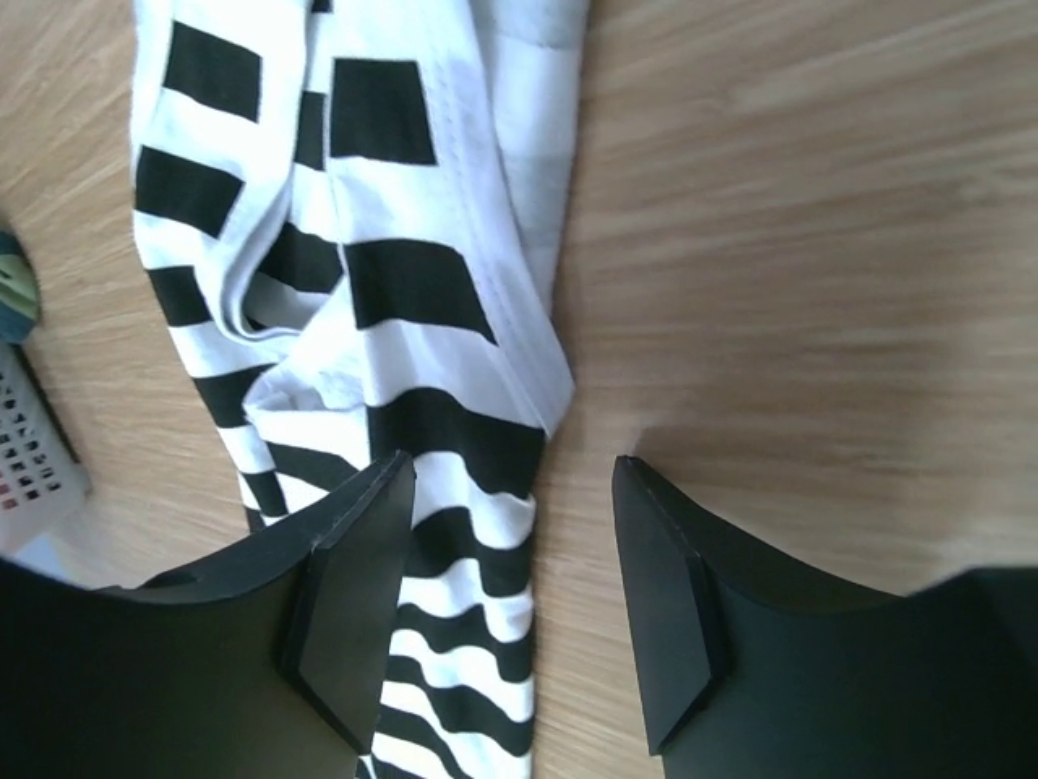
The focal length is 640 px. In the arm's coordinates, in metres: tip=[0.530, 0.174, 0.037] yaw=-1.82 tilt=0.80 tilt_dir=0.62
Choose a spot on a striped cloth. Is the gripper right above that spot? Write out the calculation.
Striped cloth: at (351, 163)
Where the gripper would land: (516, 461)
Offset right in the picture ≈ -0.035 m
Offset up in the picture ≈ 0.066 m
Picture right, in the arm's axes = (cos(yaw), sin(yaw)) = (cos(-1.82), sin(-1.82)) = (-0.247, -0.969)
Picture up, in the arm's axes = (-sin(yaw), cos(yaw)) = (0.969, -0.247)
Move = offset right * picture right + offset up * picture up = -0.035 * (-0.247, -0.969) + 0.066 * (0.969, -0.247) = (0.073, 0.018) m
Goal = tip + move = (0.530, 0.174) + (0.073, 0.018) = (0.603, 0.192) m
Distance to move = sqrt(0.073^2 + 0.018^2) = 0.075 m
Lined up (within 0.02 m)? 0.075 >= 0.02, so no
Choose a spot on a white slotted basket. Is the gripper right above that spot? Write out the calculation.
White slotted basket: at (44, 486)
Where the gripper would land: (516, 461)
Offset right in the picture ≈ -0.395 m
Offset up in the picture ≈ -0.150 m
Picture right, in the arm's axes = (cos(yaw), sin(yaw)) = (cos(-1.82), sin(-1.82)) = (-0.247, -0.969)
Picture up, in the arm's axes = (-sin(yaw), cos(yaw)) = (0.969, -0.247)
Move = offset right * picture right + offset up * picture up = -0.395 * (-0.247, -0.969) + (-0.150) * (0.969, -0.247) = (-0.048, 0.420) m
Goal = tip + move = (0.530, 0.174) + (-0.048, 0.420) = (0.482, 0.594) m
Distance to move = sqrt((-0.048)^2 + 0.420^2) = 0.423 m
Lined up (within 0.02 m)? 0.423 >= 0.02, so no
